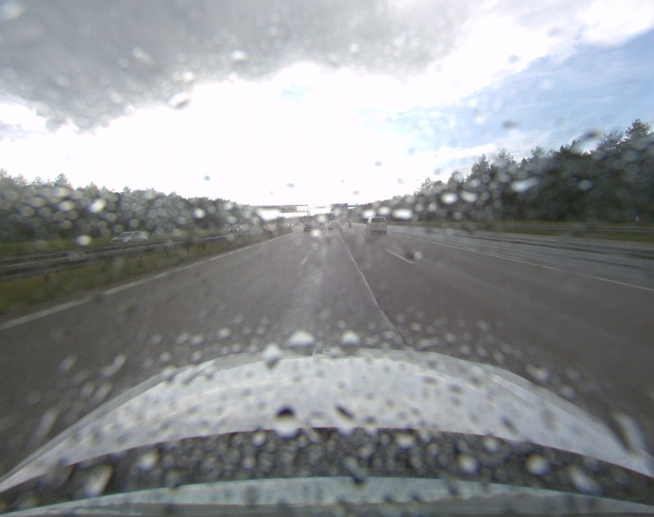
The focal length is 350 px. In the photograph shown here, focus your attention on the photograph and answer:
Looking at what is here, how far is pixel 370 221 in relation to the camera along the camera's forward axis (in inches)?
1371

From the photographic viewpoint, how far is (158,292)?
25.4ft

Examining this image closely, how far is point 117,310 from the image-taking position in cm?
636

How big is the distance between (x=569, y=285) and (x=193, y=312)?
25.7 feet

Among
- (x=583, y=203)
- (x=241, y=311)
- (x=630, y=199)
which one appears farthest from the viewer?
(x=583, y=203)

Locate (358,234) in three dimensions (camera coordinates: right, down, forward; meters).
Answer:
(3.08, -2.43, 34.11)

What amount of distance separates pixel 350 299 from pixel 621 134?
56233 millimetres

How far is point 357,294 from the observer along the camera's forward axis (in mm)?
7341

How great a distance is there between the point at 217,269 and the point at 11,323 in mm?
5956

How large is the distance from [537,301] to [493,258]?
711cm

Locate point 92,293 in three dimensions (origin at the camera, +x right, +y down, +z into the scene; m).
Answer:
(-5.29, 0.75, 7.94)

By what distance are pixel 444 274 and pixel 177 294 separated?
6.83 m

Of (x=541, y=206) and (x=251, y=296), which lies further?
(x=541, y=206)

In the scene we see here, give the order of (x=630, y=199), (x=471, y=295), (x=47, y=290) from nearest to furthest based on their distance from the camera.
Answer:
1. (x=471, y=295)
2. (x=47, y=290)
3. (x=630, y=199)

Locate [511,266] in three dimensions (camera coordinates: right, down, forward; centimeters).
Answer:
(576, 20, 1090)

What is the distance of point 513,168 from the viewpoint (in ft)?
164

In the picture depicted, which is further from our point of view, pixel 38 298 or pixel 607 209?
pixel 607 209

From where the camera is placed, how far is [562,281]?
817 cm

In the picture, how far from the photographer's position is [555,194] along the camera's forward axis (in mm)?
38505

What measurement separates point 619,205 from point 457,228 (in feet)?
59.5

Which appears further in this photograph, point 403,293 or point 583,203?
point 583,203

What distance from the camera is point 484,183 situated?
59557 mm

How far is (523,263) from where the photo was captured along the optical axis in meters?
11.7
